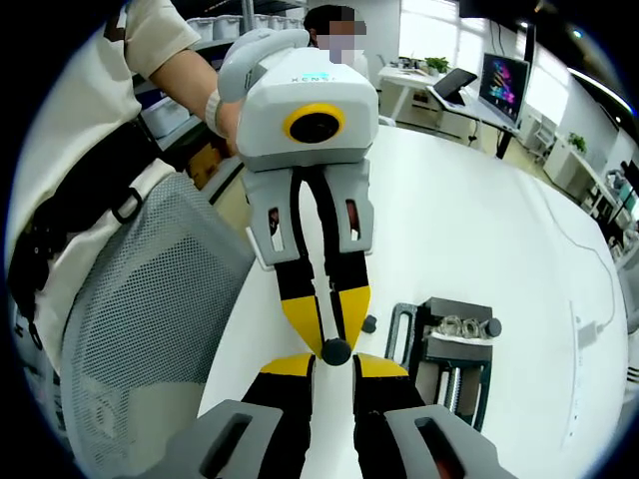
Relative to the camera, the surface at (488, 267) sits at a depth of 249 mm.
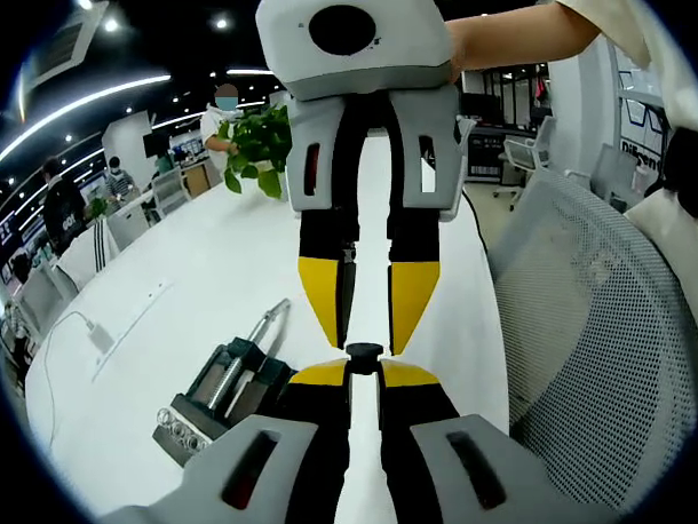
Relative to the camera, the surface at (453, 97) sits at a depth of 84 mm.
